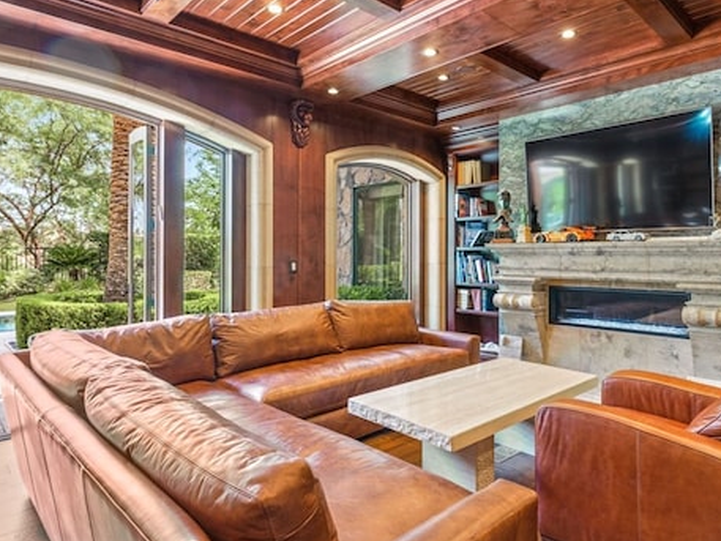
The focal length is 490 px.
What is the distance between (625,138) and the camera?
3800 millimetres

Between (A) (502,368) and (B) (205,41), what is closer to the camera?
(A) (502,368)

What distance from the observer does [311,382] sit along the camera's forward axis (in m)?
2.92

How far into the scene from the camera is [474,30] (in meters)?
2.91

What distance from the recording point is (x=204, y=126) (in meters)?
4.01

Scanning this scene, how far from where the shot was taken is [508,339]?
462 centimetres

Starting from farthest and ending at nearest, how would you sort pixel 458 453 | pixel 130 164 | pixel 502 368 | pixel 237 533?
pixel 130 164, pixel 502 368, pixel 458 453, pixel 237 533

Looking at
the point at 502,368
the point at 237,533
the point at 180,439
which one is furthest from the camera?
the point at 502,368

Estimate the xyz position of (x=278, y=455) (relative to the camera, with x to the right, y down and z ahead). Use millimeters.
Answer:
(-160, 371, 1025)

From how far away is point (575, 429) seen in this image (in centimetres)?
177

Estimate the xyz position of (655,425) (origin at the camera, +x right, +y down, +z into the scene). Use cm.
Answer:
(103, 54, 161)

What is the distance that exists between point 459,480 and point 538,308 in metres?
2.66

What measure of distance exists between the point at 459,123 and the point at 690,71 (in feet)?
7.29

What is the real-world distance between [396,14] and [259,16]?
0.97 m

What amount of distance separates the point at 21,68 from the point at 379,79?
2335 mm

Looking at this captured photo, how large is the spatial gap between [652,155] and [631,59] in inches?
30.4

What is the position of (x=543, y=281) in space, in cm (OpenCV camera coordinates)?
(170, 10, 435)

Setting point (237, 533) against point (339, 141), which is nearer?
point (237, 533)

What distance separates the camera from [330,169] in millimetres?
4701

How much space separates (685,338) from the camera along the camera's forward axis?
3.54 m

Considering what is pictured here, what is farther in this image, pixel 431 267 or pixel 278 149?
pixel 431 267

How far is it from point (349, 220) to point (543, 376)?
4.54 meters

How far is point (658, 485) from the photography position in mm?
1548
